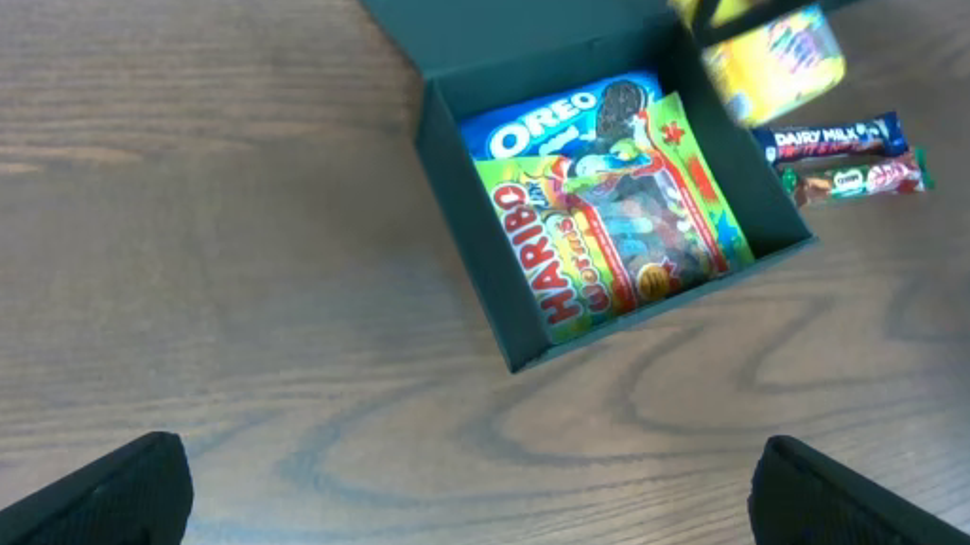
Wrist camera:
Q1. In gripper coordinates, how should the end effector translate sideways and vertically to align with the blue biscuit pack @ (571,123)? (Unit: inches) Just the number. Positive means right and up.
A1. [3.1, -1.7]

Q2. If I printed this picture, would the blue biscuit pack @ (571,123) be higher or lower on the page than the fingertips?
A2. higher

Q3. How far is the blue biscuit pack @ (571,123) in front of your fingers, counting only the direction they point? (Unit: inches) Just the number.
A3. 14.7

